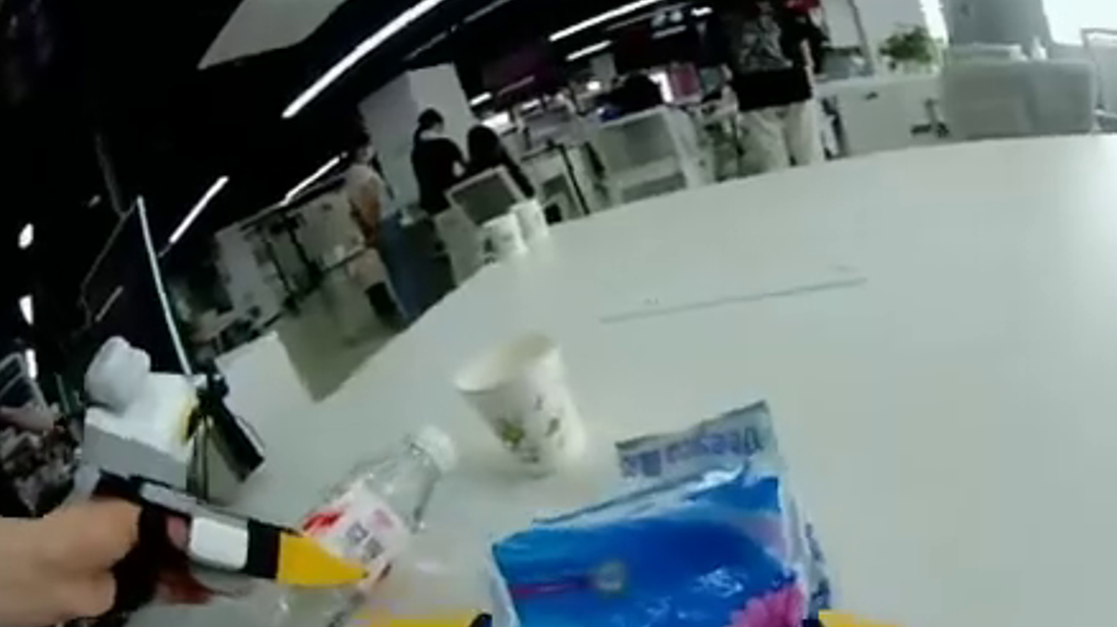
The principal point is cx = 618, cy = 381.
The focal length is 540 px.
<question>Give the 3D coordinates of the cup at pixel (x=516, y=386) relative to the camera origin, in millimeters, with the axis convention x forward, y right, z up.</question>
<answer>(328, -77, -1)</answer>
<question>Locate the blue pack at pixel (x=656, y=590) in 3D relative to the camera. Output x, y, z in millimeters, where the axes are x forward, y right, z up.</question>
<answer>(221, 7, -89)</answer>
<question>in camera coordinates (x forward, y right, z up), what is the position of the bottle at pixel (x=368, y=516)? use millimeters.</question>
<answer>(271, -154, -74)</answer>
